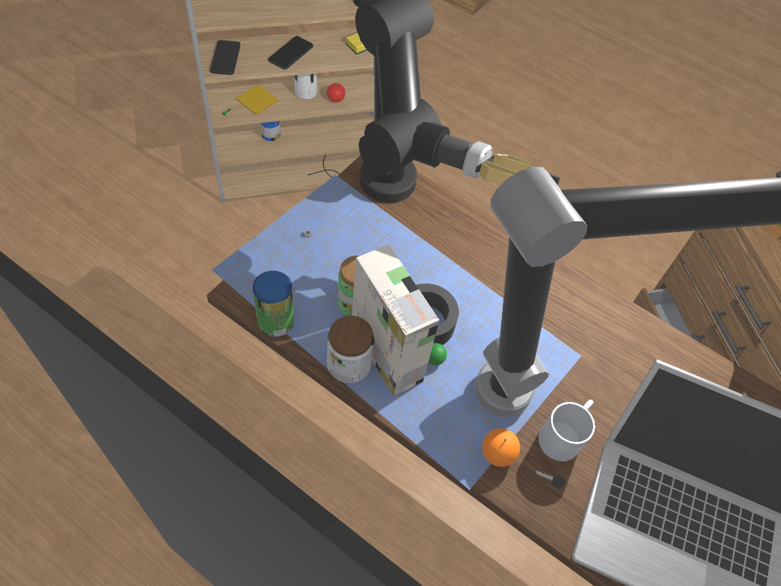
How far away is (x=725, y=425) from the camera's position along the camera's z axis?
113.2 centimetres

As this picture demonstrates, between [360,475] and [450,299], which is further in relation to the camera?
[360,475]

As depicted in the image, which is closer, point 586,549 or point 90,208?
point 586,549

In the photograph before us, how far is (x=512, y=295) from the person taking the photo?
94.5 centimetres

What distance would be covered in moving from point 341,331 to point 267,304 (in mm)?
133

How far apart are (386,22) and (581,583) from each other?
62.68 inches

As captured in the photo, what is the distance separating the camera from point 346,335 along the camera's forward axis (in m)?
1.20

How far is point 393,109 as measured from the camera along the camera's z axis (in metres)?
1.19

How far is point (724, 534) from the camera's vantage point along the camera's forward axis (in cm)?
116.6

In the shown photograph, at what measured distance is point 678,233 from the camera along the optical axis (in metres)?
2.72

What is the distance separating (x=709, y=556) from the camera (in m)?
1.14

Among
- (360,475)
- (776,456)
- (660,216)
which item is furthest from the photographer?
(360,475)

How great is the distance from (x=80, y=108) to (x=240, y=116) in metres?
0.88

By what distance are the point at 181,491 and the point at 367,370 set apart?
1.204 ft

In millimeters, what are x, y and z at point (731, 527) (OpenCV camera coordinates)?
(551, 379, 1171)

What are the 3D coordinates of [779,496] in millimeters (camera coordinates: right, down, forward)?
(625, 326, 1165)

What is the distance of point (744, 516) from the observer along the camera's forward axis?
3.882ft

